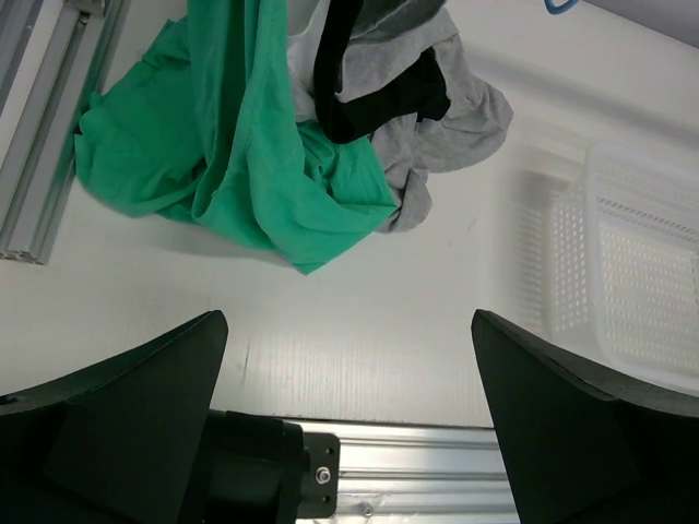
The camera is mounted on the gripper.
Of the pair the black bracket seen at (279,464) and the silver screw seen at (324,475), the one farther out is the silver screw.
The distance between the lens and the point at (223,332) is 14.7 centimetres.
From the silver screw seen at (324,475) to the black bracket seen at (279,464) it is 15.2 centimetres.
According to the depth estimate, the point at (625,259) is 58.8 centimetres from the camera.
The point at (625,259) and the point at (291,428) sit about 53.9 centimetres from each other.
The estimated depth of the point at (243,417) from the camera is 26.0 centimetres.
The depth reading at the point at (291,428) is 26.5 centimetres.
